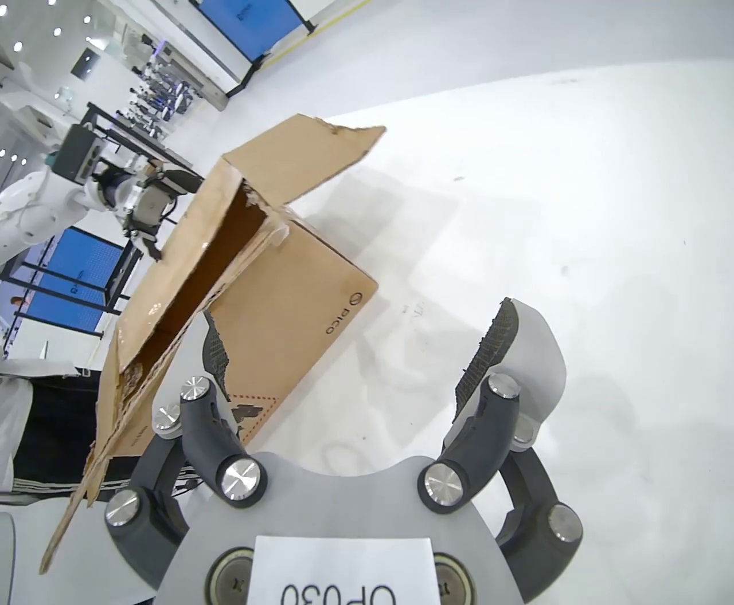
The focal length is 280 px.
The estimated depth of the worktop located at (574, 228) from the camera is 226 mm.
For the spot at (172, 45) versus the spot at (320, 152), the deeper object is the spot at (172, 45).
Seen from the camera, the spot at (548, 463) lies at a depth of 187 mm.
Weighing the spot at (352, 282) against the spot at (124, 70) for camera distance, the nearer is the spot at (352, 282).
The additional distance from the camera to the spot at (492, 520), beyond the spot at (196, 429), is 119 mm.
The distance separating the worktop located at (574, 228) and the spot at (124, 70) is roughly 6305 mm.
